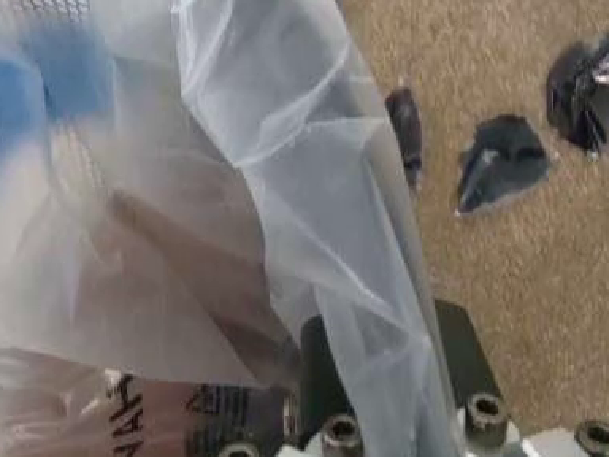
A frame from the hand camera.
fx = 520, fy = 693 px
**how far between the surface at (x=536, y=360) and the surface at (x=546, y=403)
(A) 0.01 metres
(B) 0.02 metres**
(B)

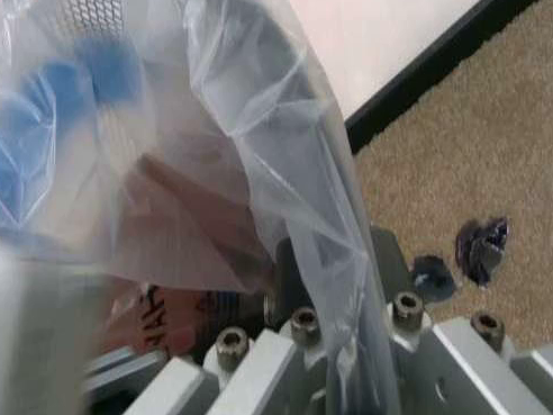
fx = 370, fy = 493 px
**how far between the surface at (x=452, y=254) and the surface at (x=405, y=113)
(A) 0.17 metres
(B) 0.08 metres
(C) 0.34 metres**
(A)

